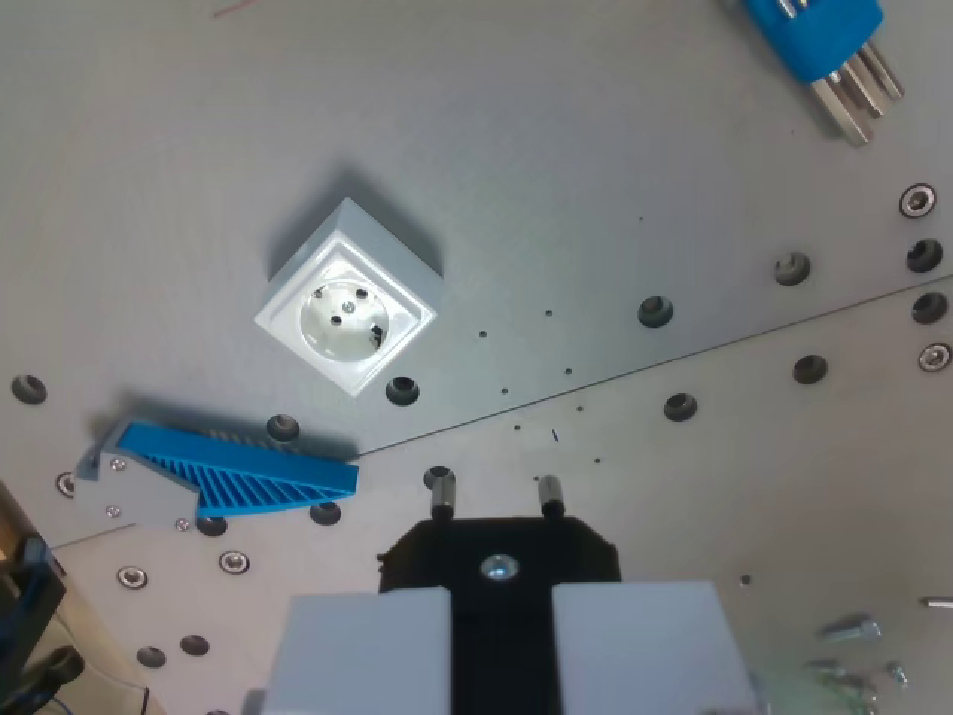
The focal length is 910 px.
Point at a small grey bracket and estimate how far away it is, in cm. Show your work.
Location: (151, 498)
Endpoints: (91, 450), (168, 527)
Apparent size = √((168 - 91)² + (527 - 450)²) = 109 px
True size ≈ 5.7 cm
Distance from the camera = focal length · true size / apparent size = 910 · 5.7 / 109 = 47.6 cm
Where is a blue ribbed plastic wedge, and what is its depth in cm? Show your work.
Location: (243, 480)
Endpoints: (227, 515), (241, 444)
Apparent size = √((241 - 227)² + (515 - 444)²) = 72 px
True size ≈ 3.8 cm
Distance from the camera = focal length · true size / apparent size = 910 · 3.8 / 72 = 48.0 cm
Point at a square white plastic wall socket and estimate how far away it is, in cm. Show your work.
Location: (355, 294)
Endpoints: (303, 357), (401, 243)
Apparent size = √((401 - 303)² + (357 - 243)²) = 150 px
True size ≈ 7.3 cm
Distance from the camera = focal length · true size / apparent size = 910 · 7.3 / 150 = 44.3 cm
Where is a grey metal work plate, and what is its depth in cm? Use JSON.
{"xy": [584, 157], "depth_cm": 42.7}
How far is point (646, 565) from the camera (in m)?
0.55
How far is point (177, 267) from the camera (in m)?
0.45
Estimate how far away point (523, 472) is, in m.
0.52
